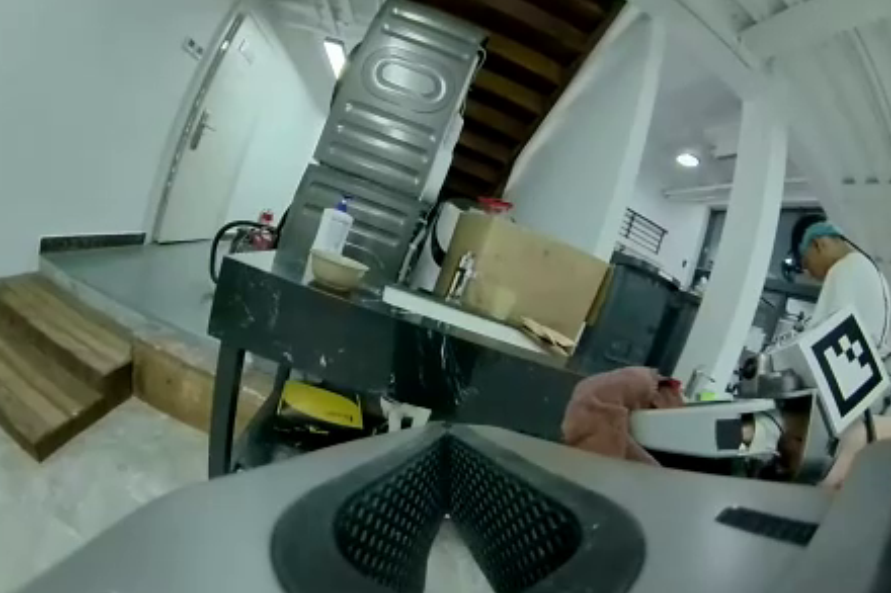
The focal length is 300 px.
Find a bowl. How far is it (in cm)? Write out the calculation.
Pixel: (333, 272)
Endpoints: (311, 263), (359, 279)
Apparent size = √((359 − 311)² + (279 − 263)²) = 51 px
Physical size ≈ 9.3 cm
Distance from the camera = focal length × physical size / apparent size = 300 × 9.3 / 51 = 54.7 cm
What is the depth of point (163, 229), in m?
1.998
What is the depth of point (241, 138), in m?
2.631
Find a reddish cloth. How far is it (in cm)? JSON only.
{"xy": [594, 426], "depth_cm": 19.1}
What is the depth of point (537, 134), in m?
2.502
